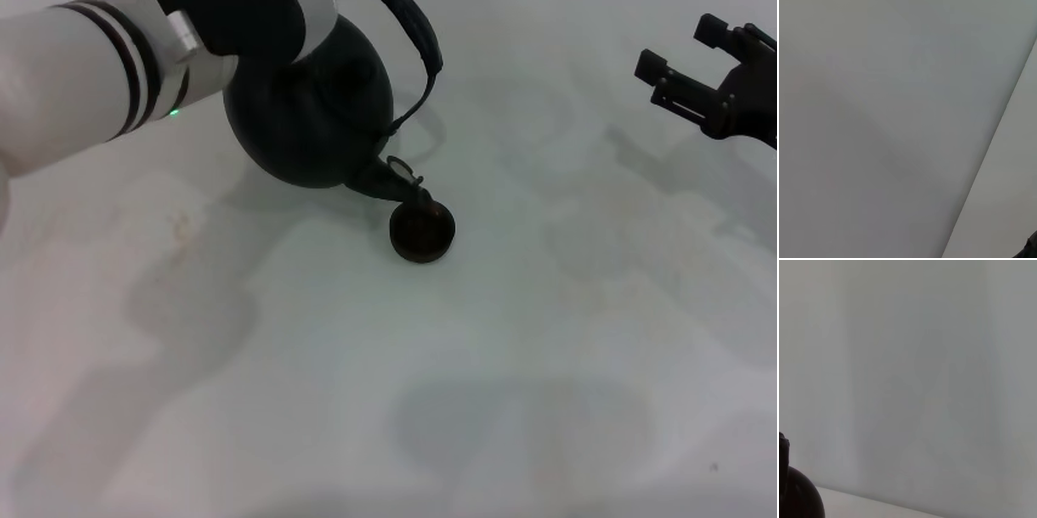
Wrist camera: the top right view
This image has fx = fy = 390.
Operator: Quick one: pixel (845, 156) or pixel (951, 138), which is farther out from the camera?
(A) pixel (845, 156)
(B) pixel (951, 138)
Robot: B
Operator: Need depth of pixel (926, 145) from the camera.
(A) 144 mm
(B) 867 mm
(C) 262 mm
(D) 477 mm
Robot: D
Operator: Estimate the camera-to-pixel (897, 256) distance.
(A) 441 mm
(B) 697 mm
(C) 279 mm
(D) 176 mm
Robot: A
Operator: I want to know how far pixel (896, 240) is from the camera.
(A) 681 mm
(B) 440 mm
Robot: B
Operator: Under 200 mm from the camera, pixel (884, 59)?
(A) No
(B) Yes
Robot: A
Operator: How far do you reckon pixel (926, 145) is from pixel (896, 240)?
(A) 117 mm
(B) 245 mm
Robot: A
